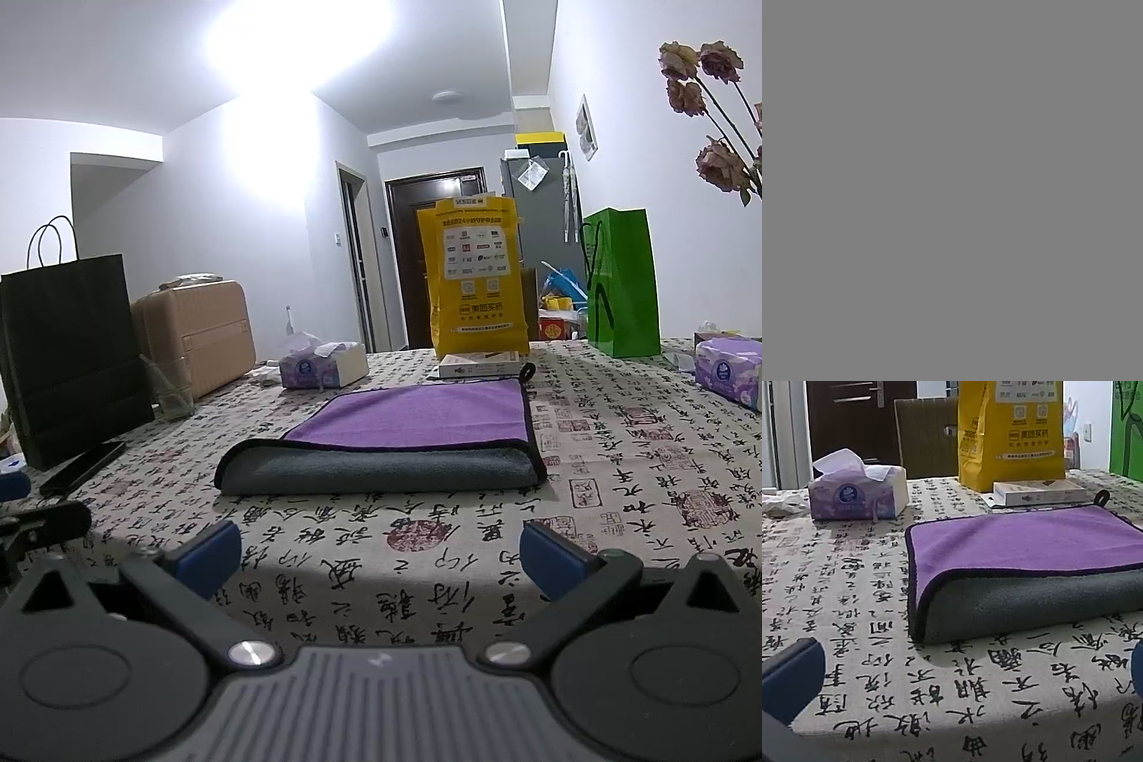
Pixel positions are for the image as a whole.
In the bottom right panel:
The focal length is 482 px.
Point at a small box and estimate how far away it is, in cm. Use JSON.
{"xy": [1037, 491], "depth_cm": 73.9}
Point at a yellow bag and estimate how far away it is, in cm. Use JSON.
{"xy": [1011, 404], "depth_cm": 80.6}
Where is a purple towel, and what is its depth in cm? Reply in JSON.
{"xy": [1041, 539], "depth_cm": 56.6}
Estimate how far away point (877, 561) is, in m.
0.528
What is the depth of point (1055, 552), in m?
0.518
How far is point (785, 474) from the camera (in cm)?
419.7
